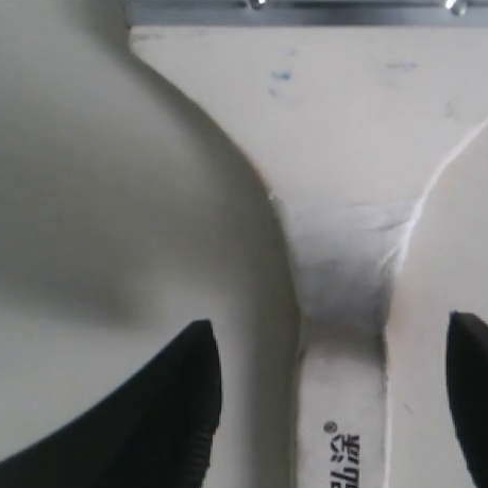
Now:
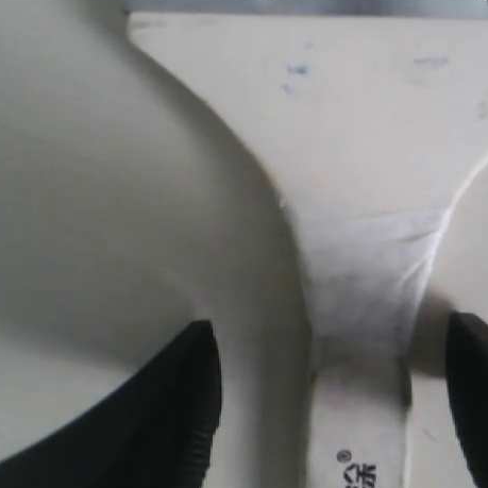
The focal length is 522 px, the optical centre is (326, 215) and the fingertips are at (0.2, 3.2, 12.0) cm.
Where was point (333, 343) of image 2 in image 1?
[319, 324]
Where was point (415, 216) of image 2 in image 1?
[390, 206]
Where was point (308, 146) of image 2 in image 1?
[291, 144]
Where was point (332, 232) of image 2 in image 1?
[316, 222]
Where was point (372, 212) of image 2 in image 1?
[352, 203]
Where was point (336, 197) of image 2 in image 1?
[317, 190]
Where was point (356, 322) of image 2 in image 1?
[339, 303]
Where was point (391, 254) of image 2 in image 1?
[370, 241]
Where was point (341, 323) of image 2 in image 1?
[326, 304]
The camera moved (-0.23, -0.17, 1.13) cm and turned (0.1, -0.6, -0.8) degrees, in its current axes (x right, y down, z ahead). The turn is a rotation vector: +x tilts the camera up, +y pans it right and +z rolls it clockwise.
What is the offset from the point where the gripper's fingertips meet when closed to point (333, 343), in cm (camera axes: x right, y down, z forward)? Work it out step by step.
Match in image 1: (319, 324)
Lens distortion: small
Without the rotation = (319, 324) rotated by (-0.1, 0.6, 0.8) degrees = (323, 325)
Shift in y = 325 - 343 = -18 px
Pixels from centre = 325 - 215 = 110 px
Depth = (focal length * move down - pixels from centre * move ahead) / shift = (522 * (-0.17) - 110 * 1.13) / (-18) = (-88.74 - 124.3) / (-18) = -213.04 / (-18) = 11.8 cm
Right of the camera = (x - centre x) * depth / focal length = (333 - 326) * 11.8 / 522 = 0.2 cm
Down from the camera = (y - centre y) * depth / focal length = (343 - 215) * 11.8 / 522 = 2.9 cm
From the fingertips = (right, down, depth) - fingertips = (0.2, 2.9, 11.8) - (0.2, 3.2, 12.0) = (0.0, -0.3, -0.2) cm
Between the fingers? yes
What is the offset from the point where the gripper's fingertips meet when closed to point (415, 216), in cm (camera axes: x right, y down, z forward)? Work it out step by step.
Match in image 1: (390, 206)
Lens distortion: small
Without the rotation = (390, 206) rotated by (-0.1, 0.6, 0.8) degrees = (396, 208)
Shift in x = 396 - 415 = -19 px
Pixels from centre = 396 - 326 = 70 px
Depth = (focal length * move right - pixels from centre * move ahead) / shift = (522 * (-0.23) - 70 * 1.13) / (-19) = (-120.06 - 79.1) / (-19) = -199.16 / (-19) = 10.5 cm
Right of the camera = (x - centre x) * depth / focal length = (415 - 326) * 10.5 / 522 = 1.8 cm
Down from the camera = (y - centre y) * depth / focal length = (216 - 215) * 10.5 / 522 = 0.0 cm
From the fingertips = (right, down, depth) - fingertips = (1.8, 0.0, 10.5) - (0.2, 3.2, 12.0) = (1.6, -3.2, -1.5) cm
Between the fingers? no
